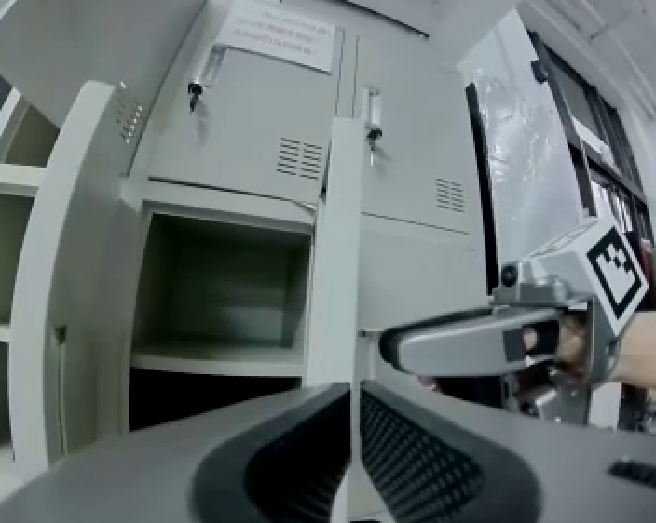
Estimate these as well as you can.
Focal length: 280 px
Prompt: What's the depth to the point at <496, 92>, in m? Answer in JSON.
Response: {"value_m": 0.677}

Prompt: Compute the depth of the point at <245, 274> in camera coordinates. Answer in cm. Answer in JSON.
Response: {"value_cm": 72.9}

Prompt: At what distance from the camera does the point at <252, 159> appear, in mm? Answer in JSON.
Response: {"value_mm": 398}

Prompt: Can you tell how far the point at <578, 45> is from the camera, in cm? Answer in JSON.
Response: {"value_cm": 236.7}

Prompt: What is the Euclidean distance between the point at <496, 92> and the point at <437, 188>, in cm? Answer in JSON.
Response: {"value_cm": 51.3}

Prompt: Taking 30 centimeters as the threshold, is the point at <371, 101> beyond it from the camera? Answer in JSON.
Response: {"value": true}

